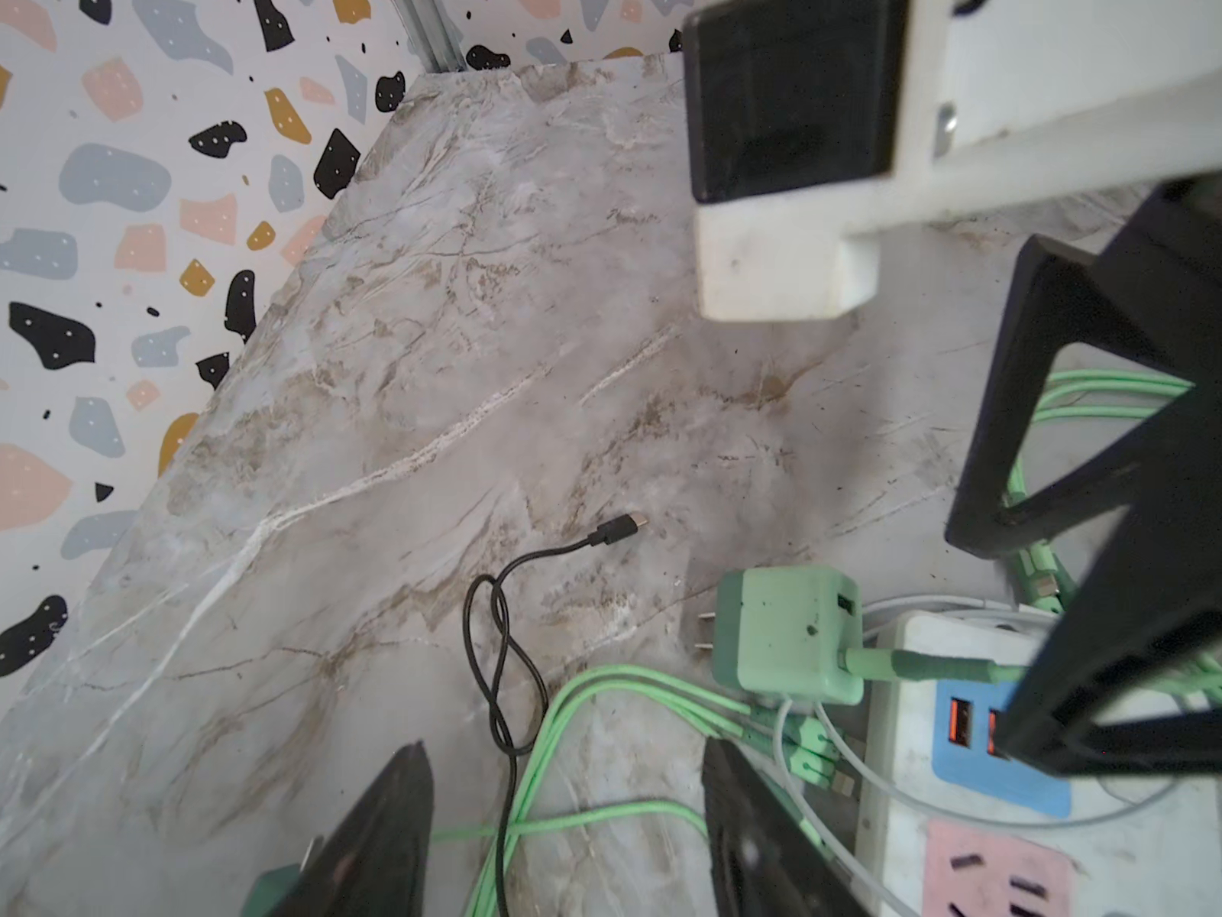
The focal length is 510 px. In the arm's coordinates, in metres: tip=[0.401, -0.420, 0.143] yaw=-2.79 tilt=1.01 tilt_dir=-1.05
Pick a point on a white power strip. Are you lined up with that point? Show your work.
White power strip: at (1141, 864)
Where the gripper would land if it went straight down: (656, 777)
Gap right in the image ≈ 0.131 m
Gap up in the image ≈ -0.020 m
Image right, in the arm's axes = (cos(yaw), sin(yaw)) = (cos(-2.79), sin(-2.79)) = (-0.939, -0.344)
Image up, in the arm's axes = (-sin(yaw), cos(yaw)) = (0.344, -0.939)
Move = gap right × image right + gap up × image up = 0.131 × (-0.939, -0.344) + (-0.020) × (0.344, -0.939) = (-0.130, -0.026) m
New position = tip + move = (0.401, -0.420) + (-0.130, -0.026) = (0.271, -0.446) m
Distance to move = √((-0.130)² + (-0.026)²) = 0.133 m
Lined up (within 0.02 m)? 0.133 ≥ 0.02, so no
